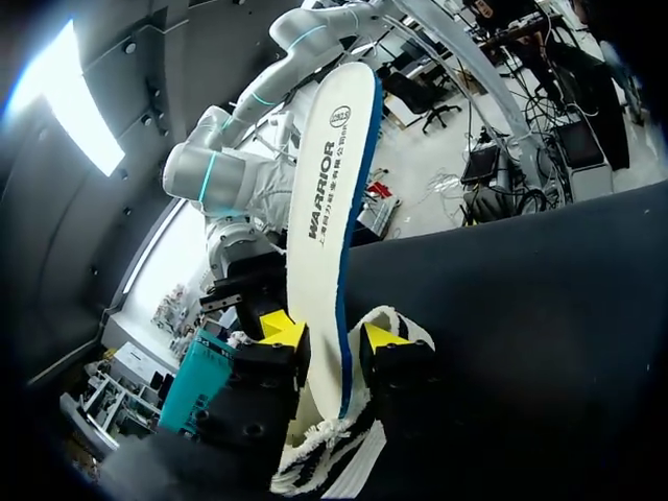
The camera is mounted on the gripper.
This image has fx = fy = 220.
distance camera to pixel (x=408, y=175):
2.27m.
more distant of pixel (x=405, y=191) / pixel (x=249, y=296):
Pixel (x=405, y=191).
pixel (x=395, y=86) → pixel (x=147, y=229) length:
4.78m.
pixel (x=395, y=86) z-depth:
2.20m.
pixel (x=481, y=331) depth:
0.14m.
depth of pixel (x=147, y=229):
3.10m.
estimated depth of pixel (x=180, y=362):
3.01m.
